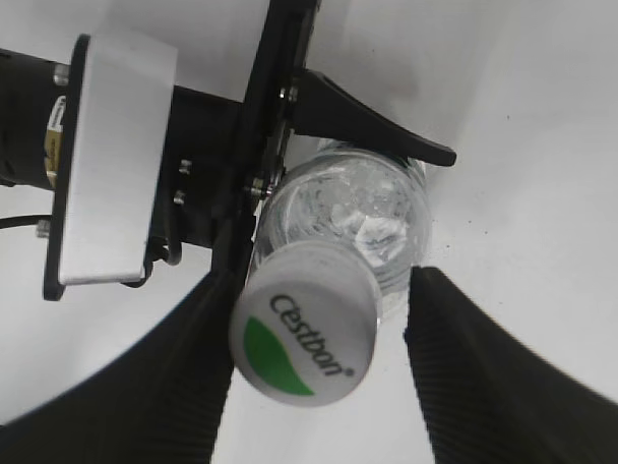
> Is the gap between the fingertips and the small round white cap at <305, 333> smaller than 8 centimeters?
Yes
